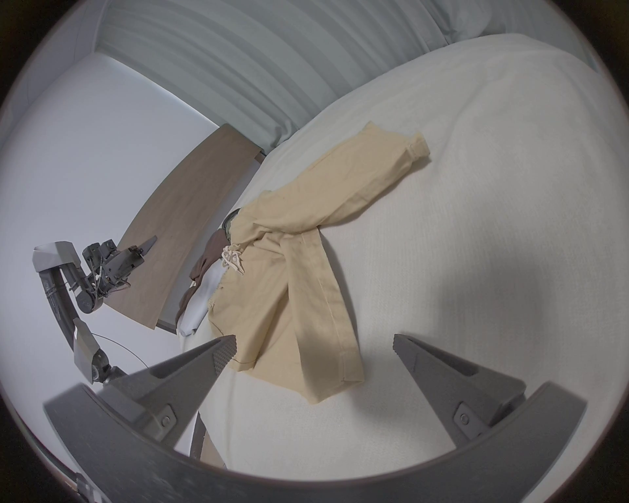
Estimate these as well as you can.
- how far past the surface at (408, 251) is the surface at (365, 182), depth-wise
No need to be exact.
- 0.04 metres.
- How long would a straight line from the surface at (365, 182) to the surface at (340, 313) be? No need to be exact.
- 0.13 metres.
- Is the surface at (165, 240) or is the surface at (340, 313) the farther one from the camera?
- The surface at (165, 240).
